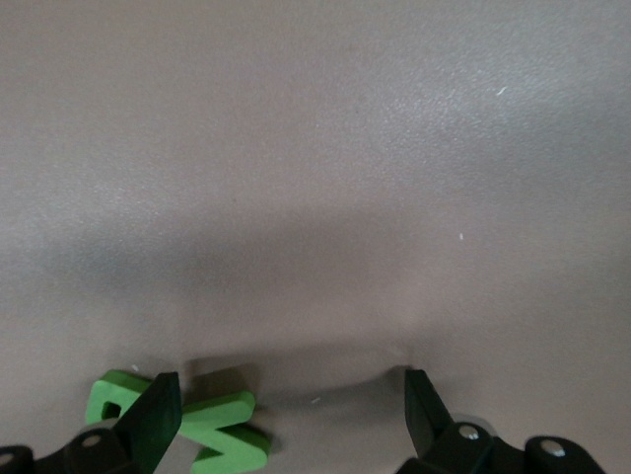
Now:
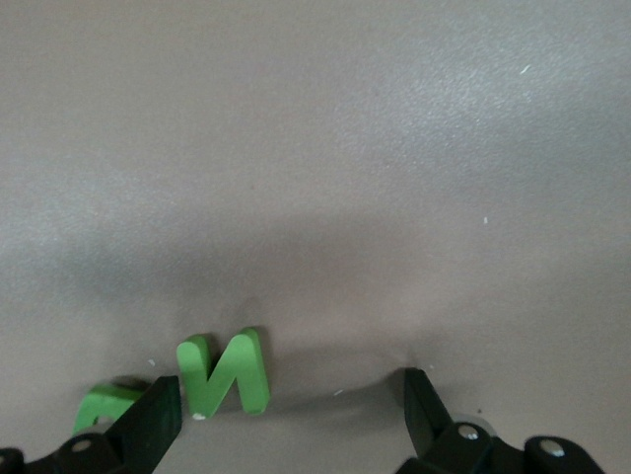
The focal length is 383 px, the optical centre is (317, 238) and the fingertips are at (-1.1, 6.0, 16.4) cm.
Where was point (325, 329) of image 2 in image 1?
[323, 327]
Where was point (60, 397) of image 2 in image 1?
[69, 386]
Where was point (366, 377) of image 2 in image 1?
[364, 373]
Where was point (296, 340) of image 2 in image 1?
[294, 336]
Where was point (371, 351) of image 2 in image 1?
[369, 348]
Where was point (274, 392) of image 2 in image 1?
[274, 386]
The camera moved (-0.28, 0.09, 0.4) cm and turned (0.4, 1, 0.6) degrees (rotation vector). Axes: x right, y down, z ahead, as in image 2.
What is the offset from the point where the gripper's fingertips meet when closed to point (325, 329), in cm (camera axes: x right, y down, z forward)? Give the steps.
Match in image 1: (323, 327)
Lens distortion: small
With the camera's turn undone = (323, 327) rotated by (-0.4, -1, -0.6) degrees = (317, 330)
Shift in x = 317 - 325 = -8 px, too small to triangulate
Estimated depth: about 14.5 cm
Right of the camera = (x - centre x) * depth / focal length = (325 - 317) * 14.5 / 383 = 0.3 cm
Down from the camera = (y - centre y) * depth / focal length = (329 - 238) * 14.5 / 383 = 3.4 cm
Offset = (right, down, depth) - fingertips = (0.3, 3.4, 14.5) - (-1.1, 6.0, 16.4) = (1.4, -2.6, -1.9) cm
Between the fingers? no
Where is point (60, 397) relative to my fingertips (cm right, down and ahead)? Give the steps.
Match in image 1: (69, 386)
Lens distortion: small
With the camera's turn undone = (69, 386) rotated by (-0.4, -1, -0.6) degrees = (60, 393)
Shift in y = 393 - 397 = -4 px, too small to triangulate
Estimated depth: about 15.4 cm
Right of the camera: about -10.5 cm
Down from the camera: about 6.5 cm
Offset = (right, down, depth) - fingertips = (-10.5, 6.5, 15.4) - (-1.1, 6.0, 16.4) = (-9.4, 0.5, -1.0) cm
Between the fingers? no
